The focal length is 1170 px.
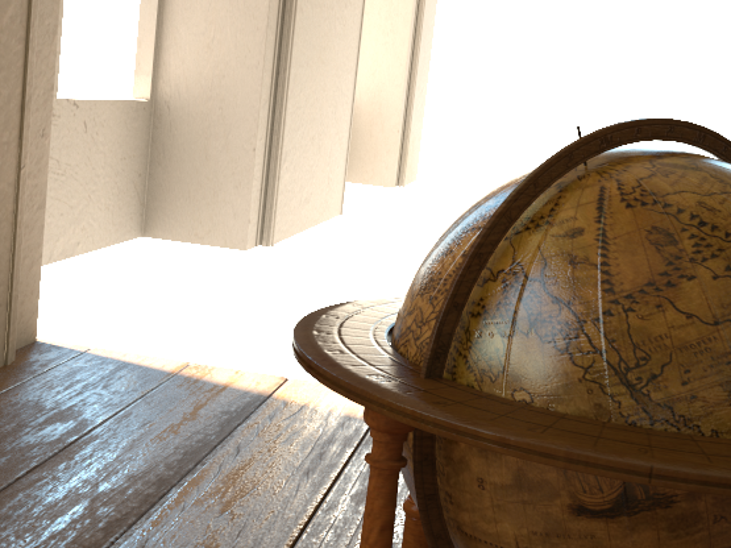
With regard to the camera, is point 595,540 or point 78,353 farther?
point 78,353

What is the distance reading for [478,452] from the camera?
189 cm

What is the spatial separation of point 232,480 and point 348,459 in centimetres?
57

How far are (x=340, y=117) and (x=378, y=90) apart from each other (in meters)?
4.98

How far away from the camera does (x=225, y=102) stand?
946cm

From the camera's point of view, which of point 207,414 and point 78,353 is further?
point 78,353

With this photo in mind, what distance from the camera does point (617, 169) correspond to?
1996 mm

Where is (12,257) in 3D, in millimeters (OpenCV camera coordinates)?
(-1604, -75, 5273)

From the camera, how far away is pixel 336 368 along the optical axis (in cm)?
192

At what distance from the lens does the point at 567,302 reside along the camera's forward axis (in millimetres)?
1833

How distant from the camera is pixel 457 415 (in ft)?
5.61

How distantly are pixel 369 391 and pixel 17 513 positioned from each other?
2.25 m

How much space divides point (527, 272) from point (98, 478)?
2.57 metres

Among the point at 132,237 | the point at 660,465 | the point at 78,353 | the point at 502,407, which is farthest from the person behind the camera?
the point at 132,237

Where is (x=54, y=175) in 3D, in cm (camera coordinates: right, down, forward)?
(-212, -67, 791)

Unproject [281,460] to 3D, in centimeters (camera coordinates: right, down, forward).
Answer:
(-32, 71, 447)

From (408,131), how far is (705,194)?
51.7 ft

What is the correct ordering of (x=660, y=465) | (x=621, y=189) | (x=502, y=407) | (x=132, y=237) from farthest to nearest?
(x=132, y=237)
(x=621, y=189)
(x=502, y=407)
(x=660, y=465)

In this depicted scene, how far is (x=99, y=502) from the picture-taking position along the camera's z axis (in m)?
3.84

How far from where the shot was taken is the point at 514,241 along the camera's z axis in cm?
194

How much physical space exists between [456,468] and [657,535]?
336 mm

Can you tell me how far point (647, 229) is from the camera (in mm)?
1863

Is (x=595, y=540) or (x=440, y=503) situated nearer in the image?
(x=595, y=540)
